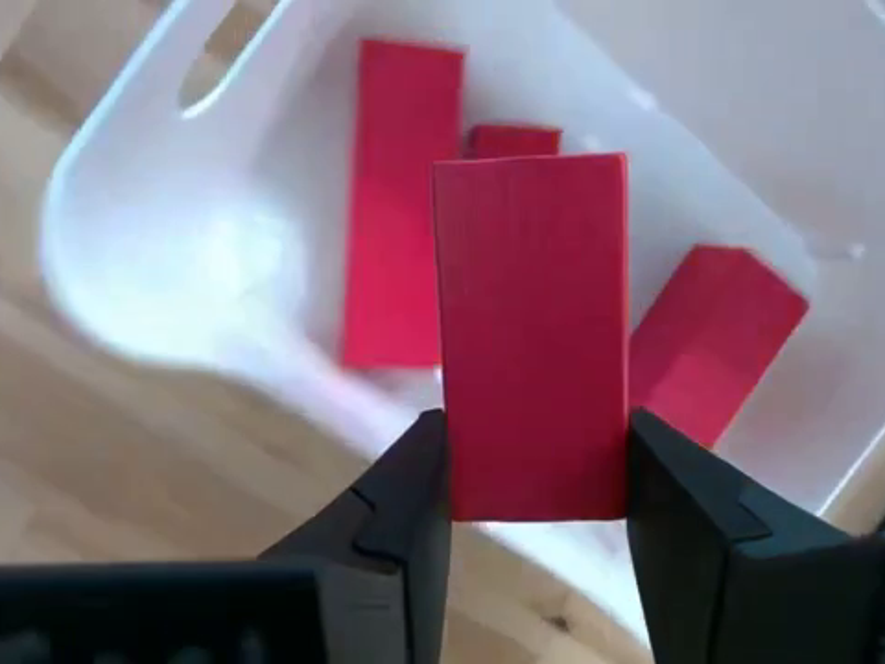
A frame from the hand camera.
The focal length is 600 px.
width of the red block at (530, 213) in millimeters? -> 28 mm
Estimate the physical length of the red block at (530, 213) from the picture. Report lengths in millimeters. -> 57 mm
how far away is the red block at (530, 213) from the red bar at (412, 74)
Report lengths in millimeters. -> 93 mm
